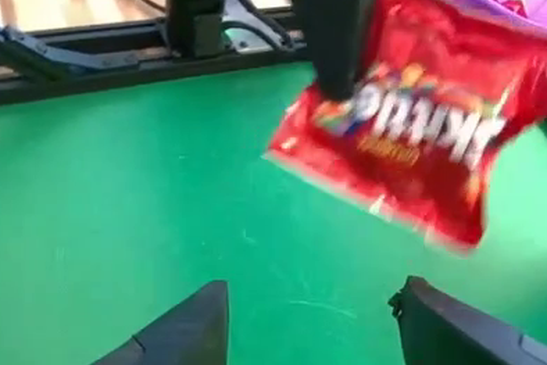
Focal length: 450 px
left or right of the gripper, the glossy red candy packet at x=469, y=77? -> right
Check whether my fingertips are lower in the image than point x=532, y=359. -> no
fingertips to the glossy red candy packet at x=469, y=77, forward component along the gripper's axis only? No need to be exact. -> 5 centimeters
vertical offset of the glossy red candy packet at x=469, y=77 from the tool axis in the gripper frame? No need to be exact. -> up: 5 centimeters
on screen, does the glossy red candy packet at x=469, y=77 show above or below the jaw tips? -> above
